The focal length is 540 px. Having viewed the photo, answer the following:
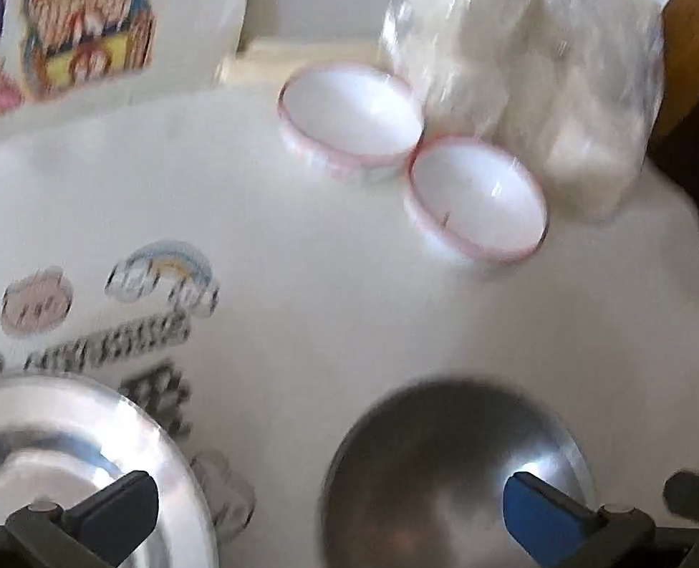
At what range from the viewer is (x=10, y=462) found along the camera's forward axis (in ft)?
0.62

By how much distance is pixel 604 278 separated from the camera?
1.132 feet

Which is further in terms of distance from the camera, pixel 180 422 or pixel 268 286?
pixel 268 286

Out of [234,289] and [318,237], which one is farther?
[318,237]

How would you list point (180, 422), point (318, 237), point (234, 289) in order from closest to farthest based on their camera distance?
point (180, 422) < point (234, 289) < point (318, 237)

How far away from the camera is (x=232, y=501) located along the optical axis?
8.68 inches

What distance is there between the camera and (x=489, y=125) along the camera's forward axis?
0.35 meters

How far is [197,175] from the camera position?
30.7 cm

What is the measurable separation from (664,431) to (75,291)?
1.189 ft

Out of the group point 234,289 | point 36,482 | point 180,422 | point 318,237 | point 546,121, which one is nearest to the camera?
point 36,482

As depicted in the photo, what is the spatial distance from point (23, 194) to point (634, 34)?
1.333 feet

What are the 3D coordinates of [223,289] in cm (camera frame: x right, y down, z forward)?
(-6.5, 0.2, 27.4)

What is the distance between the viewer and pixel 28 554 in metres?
0.07

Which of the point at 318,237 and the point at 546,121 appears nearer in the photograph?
the point at 318,237

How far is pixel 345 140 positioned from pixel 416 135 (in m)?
0.05

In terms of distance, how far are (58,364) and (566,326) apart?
0.29 metres

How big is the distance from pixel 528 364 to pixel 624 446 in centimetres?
8.1

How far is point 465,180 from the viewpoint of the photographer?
33.8cm

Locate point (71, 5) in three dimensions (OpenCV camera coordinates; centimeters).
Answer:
(-15.7, -16.8, 24.9)

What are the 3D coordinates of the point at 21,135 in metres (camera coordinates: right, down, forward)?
(-0.211, -0.104, 0.292)

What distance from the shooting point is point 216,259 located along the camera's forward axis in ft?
0.92

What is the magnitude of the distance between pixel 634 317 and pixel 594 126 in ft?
0.44

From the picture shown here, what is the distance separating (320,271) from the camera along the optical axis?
0.29 meters
